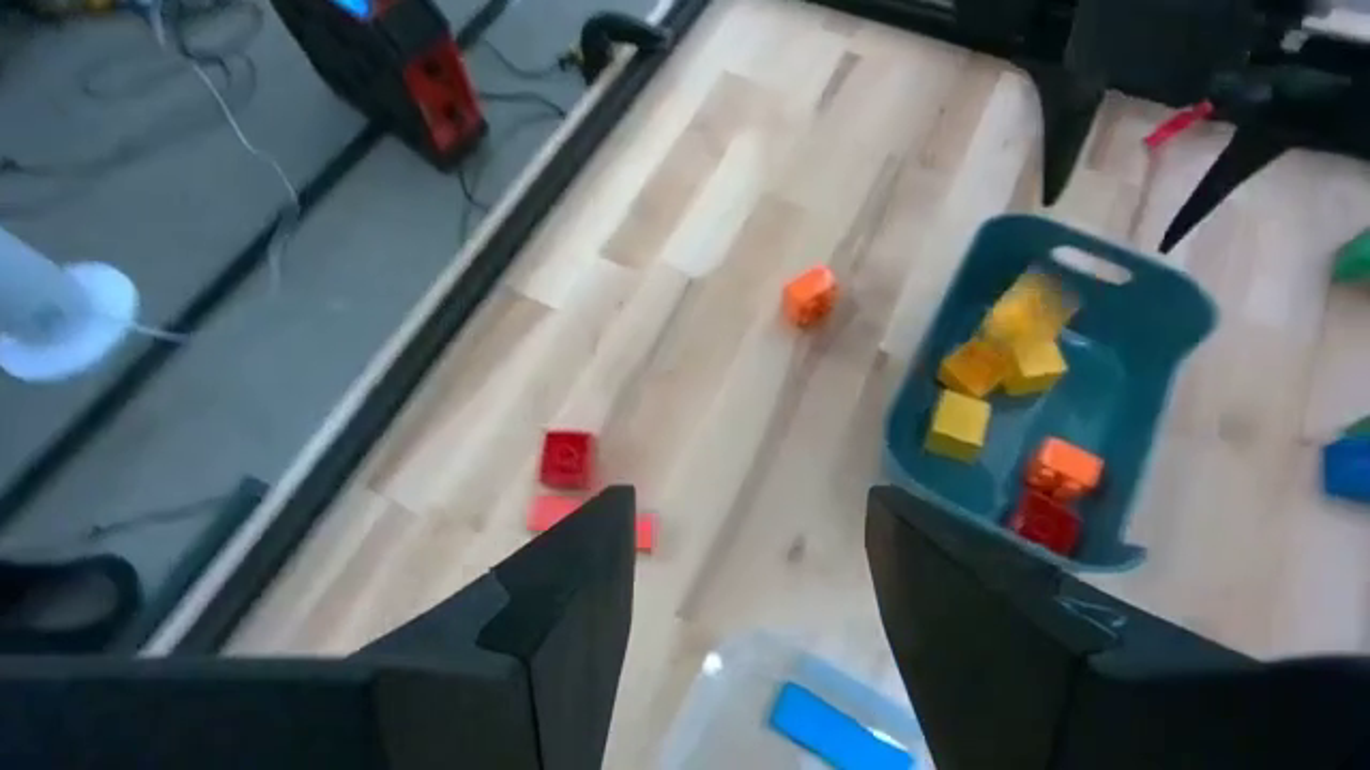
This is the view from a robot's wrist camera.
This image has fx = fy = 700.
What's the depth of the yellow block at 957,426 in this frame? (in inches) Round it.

17 inches

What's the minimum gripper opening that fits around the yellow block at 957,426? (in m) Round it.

0.03 meters

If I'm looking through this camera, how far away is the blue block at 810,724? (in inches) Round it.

14 inches

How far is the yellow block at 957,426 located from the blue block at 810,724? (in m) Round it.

0.19 meters

